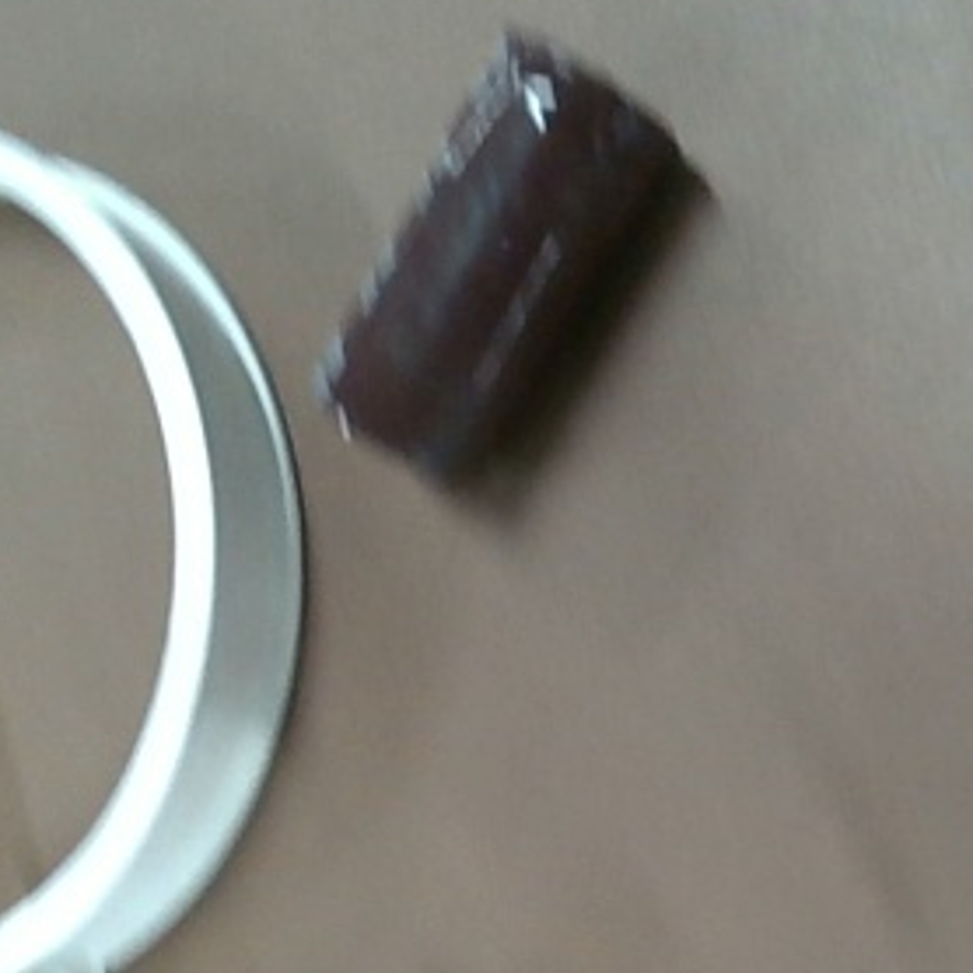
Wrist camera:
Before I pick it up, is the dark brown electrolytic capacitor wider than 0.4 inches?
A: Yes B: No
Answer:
A
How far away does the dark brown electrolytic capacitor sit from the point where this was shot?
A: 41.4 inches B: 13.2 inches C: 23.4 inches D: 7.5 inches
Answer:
D
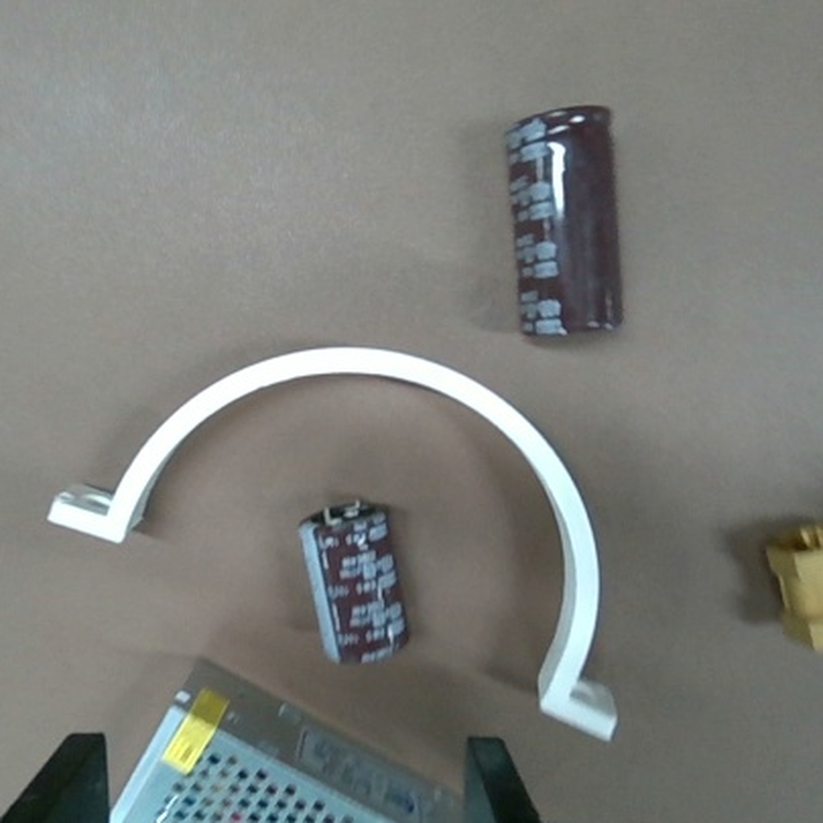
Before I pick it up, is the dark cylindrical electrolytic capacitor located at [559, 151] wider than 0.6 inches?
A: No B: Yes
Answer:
B
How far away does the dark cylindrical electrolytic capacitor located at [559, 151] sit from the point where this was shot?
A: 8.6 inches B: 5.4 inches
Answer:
A
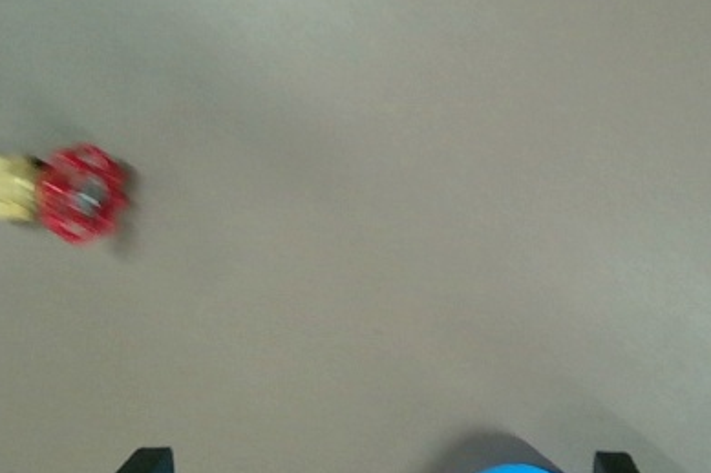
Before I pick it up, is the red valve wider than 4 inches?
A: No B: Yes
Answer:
A
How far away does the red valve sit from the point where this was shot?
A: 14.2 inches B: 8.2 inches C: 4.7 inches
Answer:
A
